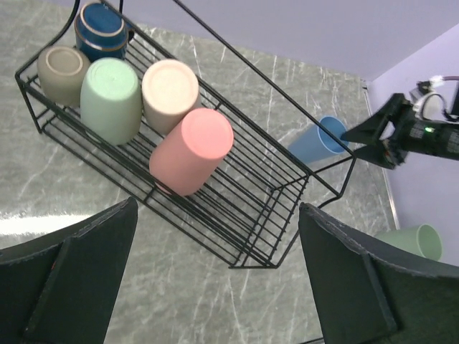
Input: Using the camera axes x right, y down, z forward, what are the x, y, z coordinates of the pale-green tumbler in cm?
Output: (-12.5, -8.1, 29.9)
